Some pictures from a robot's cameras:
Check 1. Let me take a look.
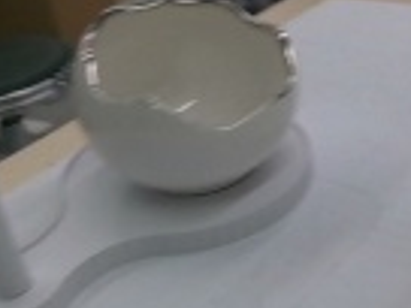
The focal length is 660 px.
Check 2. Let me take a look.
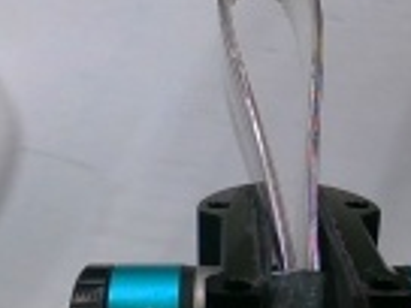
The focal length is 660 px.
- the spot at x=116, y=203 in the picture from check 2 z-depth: 29.7 cm
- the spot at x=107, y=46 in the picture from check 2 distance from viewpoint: 36.8 cm
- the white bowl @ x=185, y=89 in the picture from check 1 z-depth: 44.5 cm
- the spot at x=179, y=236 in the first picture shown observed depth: 37.5 cm
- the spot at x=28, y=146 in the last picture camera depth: 32.6 cm
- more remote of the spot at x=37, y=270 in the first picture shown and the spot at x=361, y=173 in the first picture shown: the spot at x=361, y=173 in the first picture shown
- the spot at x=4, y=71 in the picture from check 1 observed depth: 120.9 cm
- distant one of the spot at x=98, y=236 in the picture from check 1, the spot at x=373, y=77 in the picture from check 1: the spot at x=373, y=77 in the picture from check 1
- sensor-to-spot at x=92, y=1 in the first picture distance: 236.7 cm
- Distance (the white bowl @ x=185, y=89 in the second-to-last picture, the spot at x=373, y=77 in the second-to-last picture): 18.2 cm
